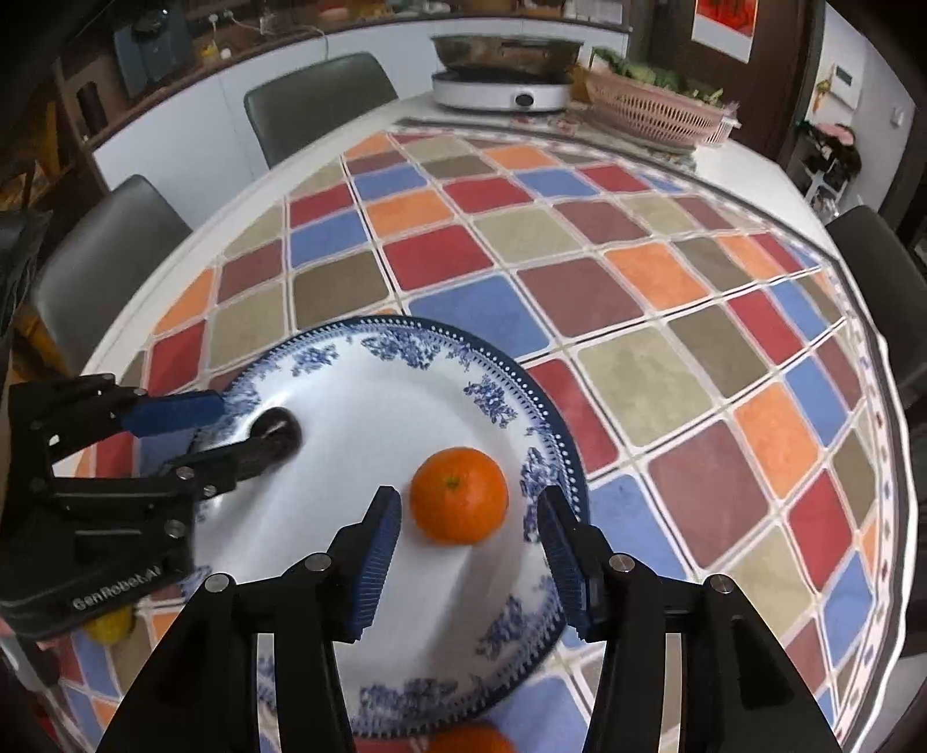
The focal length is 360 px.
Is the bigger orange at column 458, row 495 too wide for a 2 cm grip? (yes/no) yes
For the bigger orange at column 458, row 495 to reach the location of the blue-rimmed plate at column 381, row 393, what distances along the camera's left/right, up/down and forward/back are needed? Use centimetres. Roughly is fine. left by 4 cm, up by 4 cm and forward by 5 cm
